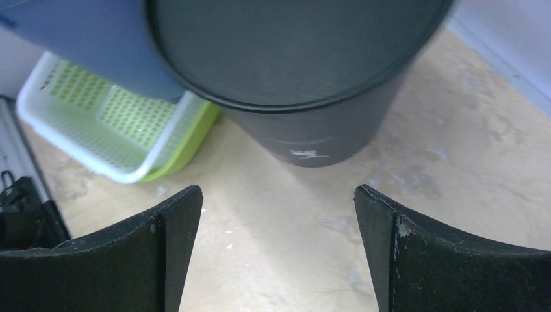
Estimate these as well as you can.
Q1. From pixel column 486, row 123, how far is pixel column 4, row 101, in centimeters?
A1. 88 cm

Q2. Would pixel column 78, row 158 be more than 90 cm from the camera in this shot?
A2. no

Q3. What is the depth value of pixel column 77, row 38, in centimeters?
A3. 28 cm

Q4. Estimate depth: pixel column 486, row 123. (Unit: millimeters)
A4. 392 mm

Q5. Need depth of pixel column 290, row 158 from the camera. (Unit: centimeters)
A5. 36 cm

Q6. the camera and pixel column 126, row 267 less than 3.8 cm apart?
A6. no

